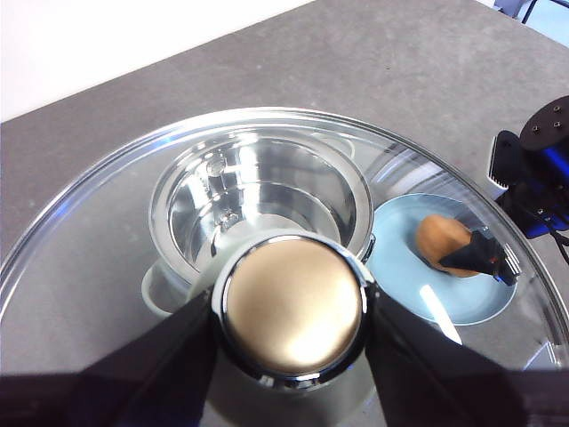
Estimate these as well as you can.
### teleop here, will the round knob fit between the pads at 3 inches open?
Yes.

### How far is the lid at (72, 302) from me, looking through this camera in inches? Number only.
19.9

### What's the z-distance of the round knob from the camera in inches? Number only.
4.2

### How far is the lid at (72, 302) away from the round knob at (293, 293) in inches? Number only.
19.3

